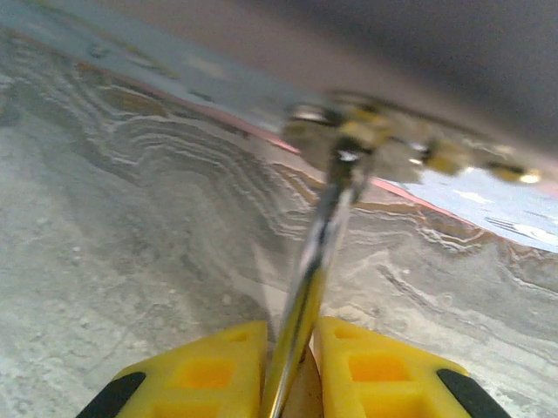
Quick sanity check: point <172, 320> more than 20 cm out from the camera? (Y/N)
N
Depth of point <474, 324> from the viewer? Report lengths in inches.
Depth: 4.3 in.
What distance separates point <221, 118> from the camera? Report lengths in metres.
Depth: 0.087 m.
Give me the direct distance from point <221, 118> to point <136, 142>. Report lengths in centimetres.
Looks like 2.3 cm.
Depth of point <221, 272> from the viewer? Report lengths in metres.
Depth: 0.094 m.
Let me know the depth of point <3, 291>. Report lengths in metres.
Looks like 0.086 m.
